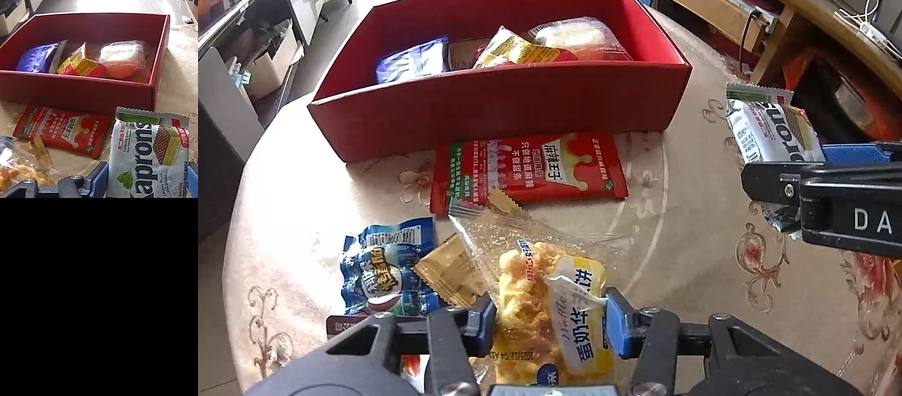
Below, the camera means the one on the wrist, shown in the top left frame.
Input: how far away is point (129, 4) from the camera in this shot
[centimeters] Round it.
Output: Looks like 125 cm.
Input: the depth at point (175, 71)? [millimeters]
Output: Somewhere near 331 mm.
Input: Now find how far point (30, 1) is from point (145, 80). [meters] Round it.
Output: About 1.02 m.
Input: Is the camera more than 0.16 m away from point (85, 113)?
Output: Yes
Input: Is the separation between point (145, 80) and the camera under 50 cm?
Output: Yes
